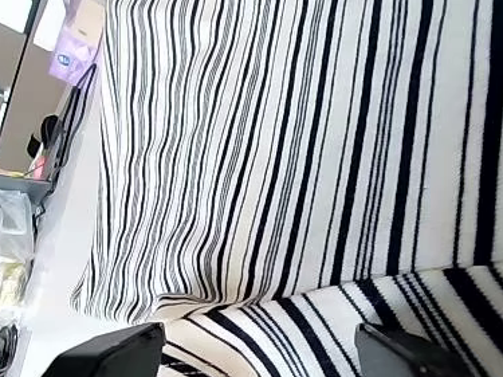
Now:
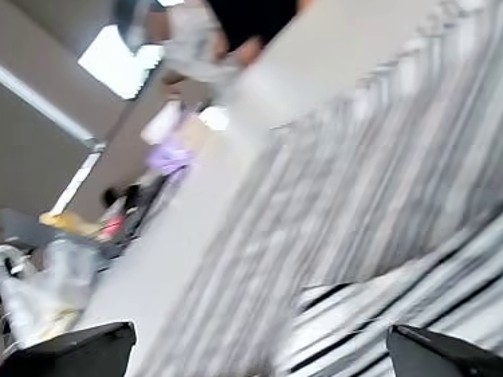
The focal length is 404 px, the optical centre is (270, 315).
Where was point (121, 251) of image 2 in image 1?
[53, 186]
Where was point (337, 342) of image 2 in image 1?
moved
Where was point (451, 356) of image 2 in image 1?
on the gripper
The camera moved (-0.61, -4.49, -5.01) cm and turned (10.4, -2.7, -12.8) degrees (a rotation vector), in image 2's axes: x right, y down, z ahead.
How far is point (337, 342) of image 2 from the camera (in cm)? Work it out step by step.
In image 1: it moved, so can't triangulate
Depth ≈ 17.8 cm
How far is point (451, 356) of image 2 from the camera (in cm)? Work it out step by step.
In image 1: it moves with the camera, so can't triangulate
Depth ≈ 7.2 cm
